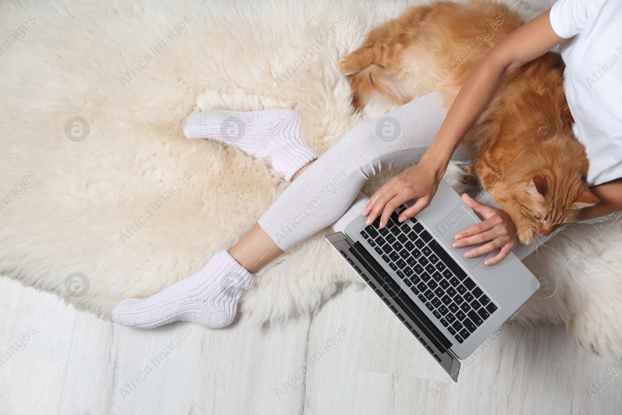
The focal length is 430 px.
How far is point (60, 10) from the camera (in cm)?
98.6
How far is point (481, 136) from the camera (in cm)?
85.3
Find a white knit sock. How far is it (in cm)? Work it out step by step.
Pixel: (191, 298)
Edge pixels: (116, 321), (254, 278)
Size in pixels = √((254 - 116)² + (321 - 278)²) = 145 px
Physical size ≈ 30.8 cm
Depth = focal length · physical size / size in pixels = 430 · 30.8 / 145 = 91.3 cm
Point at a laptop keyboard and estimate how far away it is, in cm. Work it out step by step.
Pixel: (431, 275)
Edge pixels: (376, 219), (481, 324)
Size in pixels = √((481 - 376)² + (324 - 219)²) = 148 px
Physical size ≈ 26.0 cm
Depth = focal length · physical size / size in pixels = 430 · 26.0 / 148 = 75.5 cm
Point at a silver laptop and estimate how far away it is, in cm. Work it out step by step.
Pixel: (436, 277)
Edge pixels: (356, 219), (501, 323)
Size in pixels = √((501 - 356)² + (323 - 219)²) = 178 px
Physical size ≈ 31.3 cm
Depth = focal length · physical size / size in pixels = 430 · 31.3 / 178 = 75.6 cm
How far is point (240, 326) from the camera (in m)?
0.984
